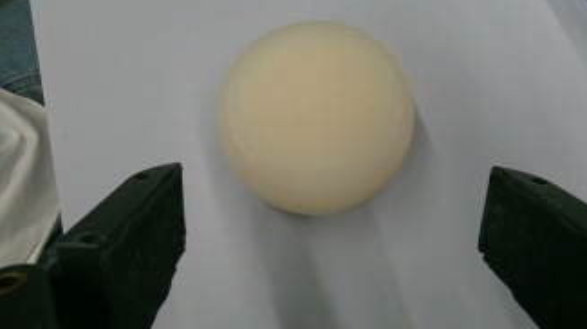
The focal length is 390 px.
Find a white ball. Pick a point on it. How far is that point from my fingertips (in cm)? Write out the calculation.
Where the fingertips would meet: at (324, 185), depth ~ 11.2 cm
White ball: at (316, 105), depth ~ 12.1 cm
Forward = object depth - fingertip depth = 12.1 - 11.2 = 0.9 cm
Right of the fingertips ~ -0.2 cm
Down from the fingertips ~ -2.4 cm
Straight-line distance = sqrt(forward**2 + right**2 + down**2) = sqrt(0.9**2 + (-0.2)**2 + (-2.4)**2) = 2.6 cm
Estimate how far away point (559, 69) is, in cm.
16.0
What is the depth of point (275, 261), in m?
0.147
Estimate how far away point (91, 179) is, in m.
0.158
